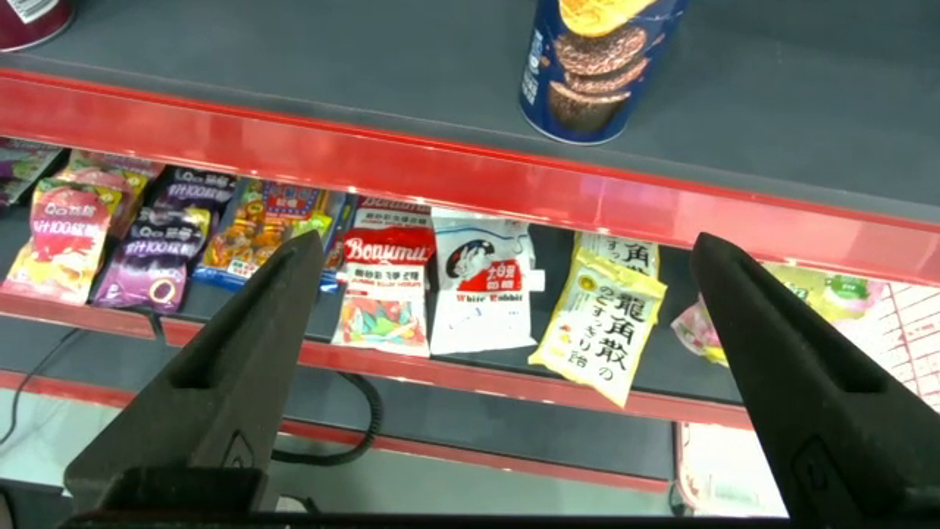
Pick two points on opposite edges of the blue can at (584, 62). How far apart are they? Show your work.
True span ≈ 5.7 cm
Endpoints: (529, 52), (646, 75)
Apparent span = sqrt((646 - 529)^2 + (75 - 52)^2) = 119 px
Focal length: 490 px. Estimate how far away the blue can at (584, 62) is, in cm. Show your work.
Depth = focal length * true span / apparent span = 490 * 5.7 / 119 = 23.5 cm
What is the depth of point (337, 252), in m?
0.675
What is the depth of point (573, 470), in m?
0.949
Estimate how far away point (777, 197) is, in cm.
27.7
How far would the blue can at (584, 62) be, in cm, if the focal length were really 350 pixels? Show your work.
Depth = focal length * true span / apparent span = 350 * 5.7 / 119 = 16.8 cm
